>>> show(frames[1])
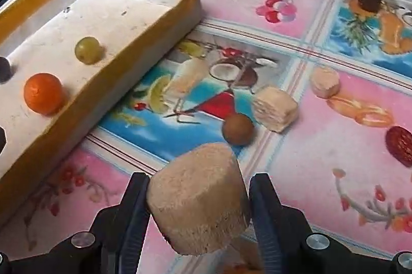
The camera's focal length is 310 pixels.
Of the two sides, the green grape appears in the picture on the left.
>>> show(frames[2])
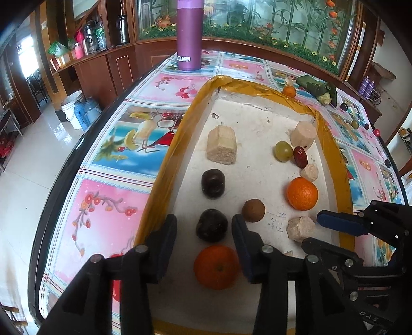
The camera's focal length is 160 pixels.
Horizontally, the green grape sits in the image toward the right.
